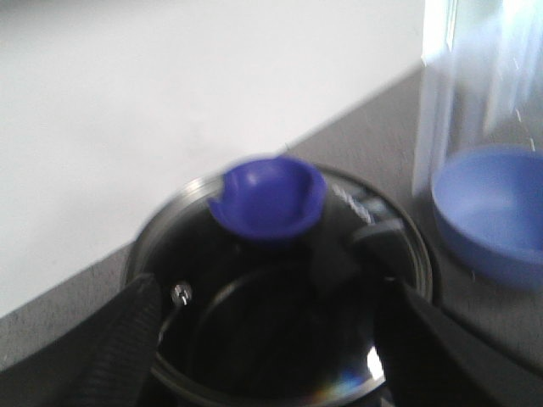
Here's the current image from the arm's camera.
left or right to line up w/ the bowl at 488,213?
Should be right.
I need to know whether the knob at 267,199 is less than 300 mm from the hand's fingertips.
yes
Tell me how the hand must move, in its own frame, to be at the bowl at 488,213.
Move 224 mm to the right, 104 mm down and 292 mm forward.
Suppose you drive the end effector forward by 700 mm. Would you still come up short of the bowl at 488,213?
no
